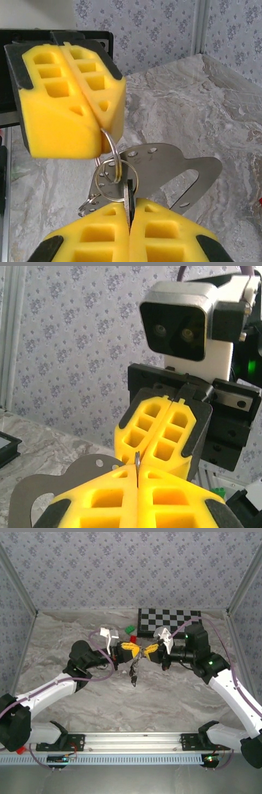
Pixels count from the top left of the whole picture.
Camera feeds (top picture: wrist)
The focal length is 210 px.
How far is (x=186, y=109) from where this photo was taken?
59.7 centimetres

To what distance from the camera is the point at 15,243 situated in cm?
38.6

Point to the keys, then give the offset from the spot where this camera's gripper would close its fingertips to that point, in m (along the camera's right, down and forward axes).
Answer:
(127, 199), offset (0.000, -0.008, -0.006)

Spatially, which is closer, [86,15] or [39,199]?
[39,199]

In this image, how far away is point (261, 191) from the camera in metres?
0.406

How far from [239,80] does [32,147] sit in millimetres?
707

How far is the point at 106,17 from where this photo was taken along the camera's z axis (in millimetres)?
665

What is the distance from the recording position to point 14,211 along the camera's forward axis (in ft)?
1.417

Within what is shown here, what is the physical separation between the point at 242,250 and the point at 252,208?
0.080 m

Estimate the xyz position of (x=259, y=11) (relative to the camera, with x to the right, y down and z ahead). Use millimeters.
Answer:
(348, -323, 579)

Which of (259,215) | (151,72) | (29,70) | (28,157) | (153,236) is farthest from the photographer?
(151,72)

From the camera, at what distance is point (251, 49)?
642mm

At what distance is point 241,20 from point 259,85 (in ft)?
0.673

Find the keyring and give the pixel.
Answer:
(118, 176)

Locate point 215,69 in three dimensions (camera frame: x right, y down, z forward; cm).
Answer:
(28.7, -21.1, 72.8)

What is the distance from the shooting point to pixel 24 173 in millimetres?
499

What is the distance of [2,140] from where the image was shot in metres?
0.590

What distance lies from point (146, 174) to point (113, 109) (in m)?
0.062

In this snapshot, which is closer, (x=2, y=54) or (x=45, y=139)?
(x=45, y=139)
